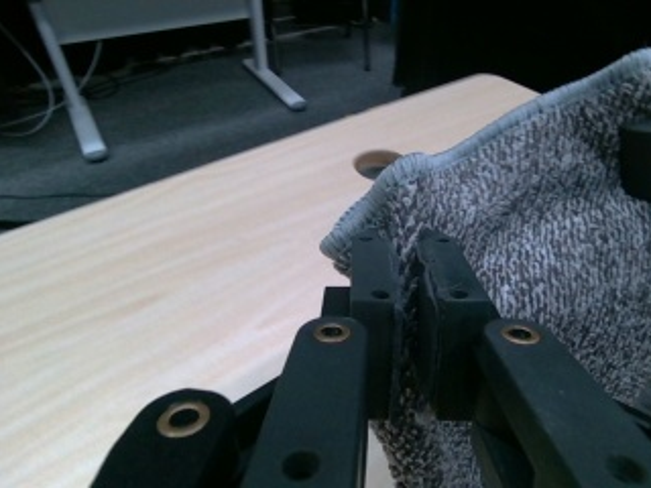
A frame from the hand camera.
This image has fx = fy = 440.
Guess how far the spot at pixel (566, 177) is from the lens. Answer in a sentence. The depth of the spot at pixel (566, 177) is 12.0 cm.
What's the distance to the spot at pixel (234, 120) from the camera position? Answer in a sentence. The spot at pixel (234, 120) is at a depth of 174.5 cm.
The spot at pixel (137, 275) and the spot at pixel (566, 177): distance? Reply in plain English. Straight-line distance, the spot at pixel (137, 275) to the spot at pixel (566, 177): 25.7 cm.
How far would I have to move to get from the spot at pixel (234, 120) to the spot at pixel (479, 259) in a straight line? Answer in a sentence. As the crow flies, the spot at pixel (234, 120) to the spot at pixel (479, 259) is 175.4 cm.
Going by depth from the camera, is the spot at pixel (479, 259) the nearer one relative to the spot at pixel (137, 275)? yes
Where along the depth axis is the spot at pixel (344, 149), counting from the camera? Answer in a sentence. From the viewpoint of this photo, the spot at pixel (344, 149) is 40.2 cm away.
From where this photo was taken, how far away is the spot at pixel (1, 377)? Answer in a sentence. The camera is separated from the spot at pixel (1, 377) by 24.1 cm.
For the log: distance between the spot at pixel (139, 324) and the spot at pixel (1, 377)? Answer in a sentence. distance from the spot at pixel (139, 324) to the spot at pixel (1, 377) is roughly 6.8 cm
